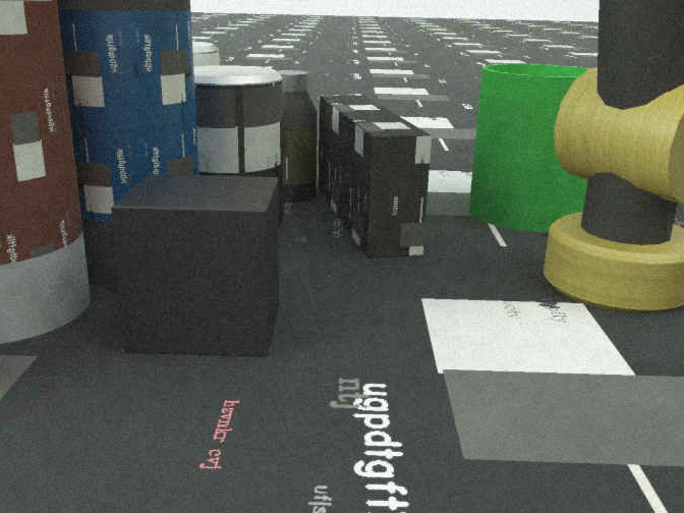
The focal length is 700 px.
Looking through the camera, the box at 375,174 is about 43.2 centimetres away.
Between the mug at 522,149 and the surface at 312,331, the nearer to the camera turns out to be the surface at 312,331.
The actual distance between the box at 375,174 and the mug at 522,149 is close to 12.6 centimetres.
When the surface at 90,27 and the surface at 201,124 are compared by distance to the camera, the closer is the surface at 90,27.
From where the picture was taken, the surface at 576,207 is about 51.3 centimetres away.
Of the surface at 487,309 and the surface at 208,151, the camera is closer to the surface at 487,309.
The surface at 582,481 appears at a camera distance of 25.0 centimetres.
